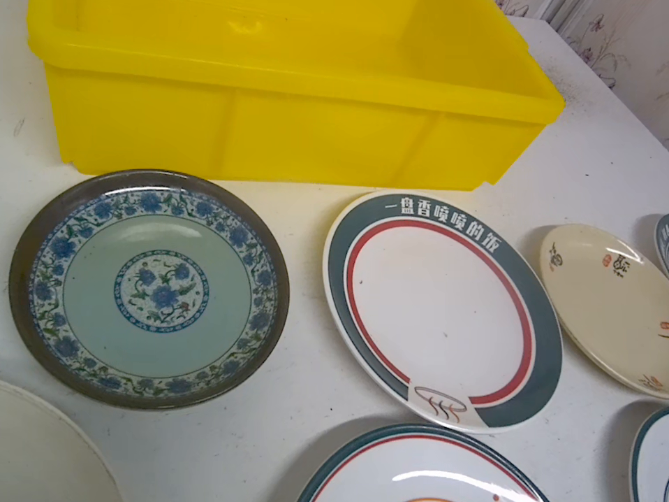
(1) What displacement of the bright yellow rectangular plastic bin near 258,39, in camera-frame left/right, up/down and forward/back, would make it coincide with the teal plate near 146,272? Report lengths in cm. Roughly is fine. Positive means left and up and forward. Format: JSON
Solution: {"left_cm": 5, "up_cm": -21, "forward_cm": -17}
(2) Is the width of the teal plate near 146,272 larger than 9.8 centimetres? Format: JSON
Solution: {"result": true}
